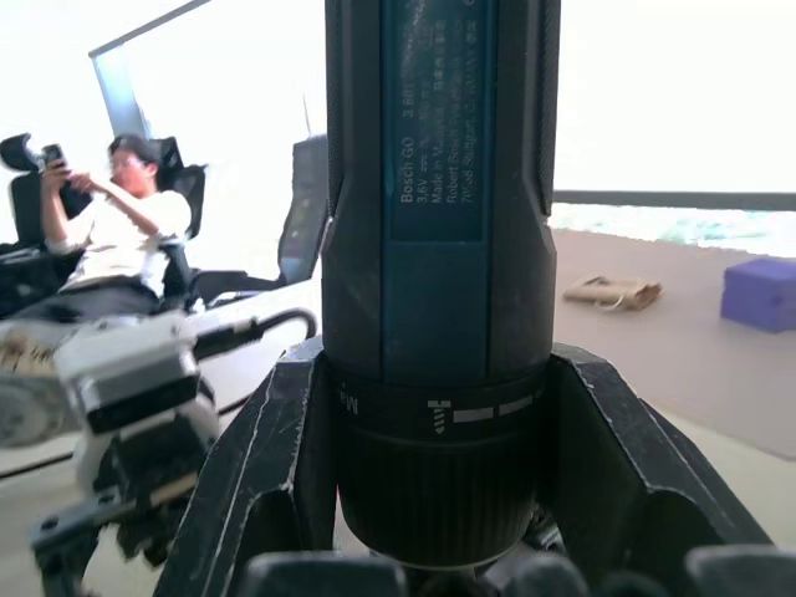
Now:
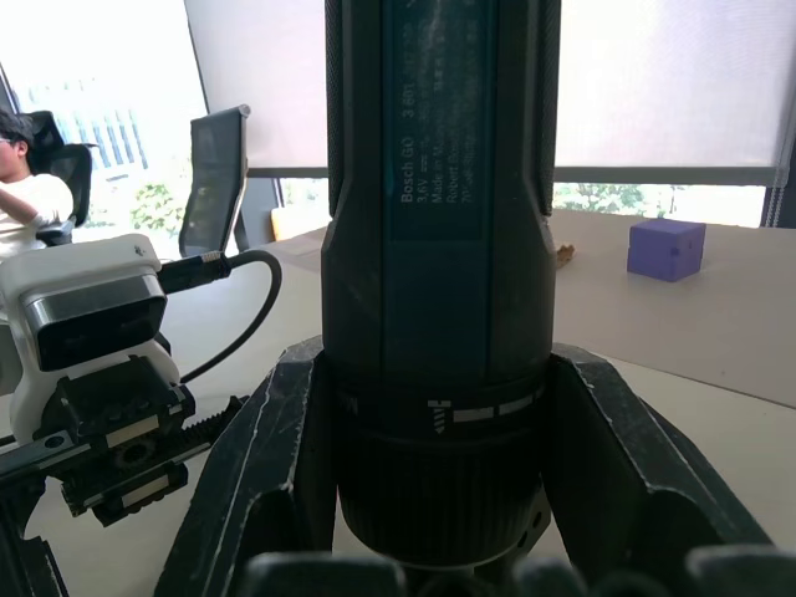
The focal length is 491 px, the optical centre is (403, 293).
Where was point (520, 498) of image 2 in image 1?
on the gripper
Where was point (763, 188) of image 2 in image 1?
out of view
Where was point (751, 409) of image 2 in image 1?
out of view
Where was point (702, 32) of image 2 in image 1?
out of view
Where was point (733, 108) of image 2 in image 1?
out of view
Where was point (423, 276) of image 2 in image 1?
moved
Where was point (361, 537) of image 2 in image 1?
on the gripper
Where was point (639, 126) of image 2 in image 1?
[752, 148]
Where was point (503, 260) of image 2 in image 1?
on the gripper
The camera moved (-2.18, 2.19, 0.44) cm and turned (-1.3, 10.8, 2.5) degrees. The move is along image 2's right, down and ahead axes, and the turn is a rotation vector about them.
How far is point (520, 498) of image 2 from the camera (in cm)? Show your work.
In image 1: it moves with the camera, so can't triangulate
Estimated depth ≈ 8.0 cm
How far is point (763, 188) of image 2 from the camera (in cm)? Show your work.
In image 1: out of view, so can't triangulate
Estimated depth ≈ 76.7 cm
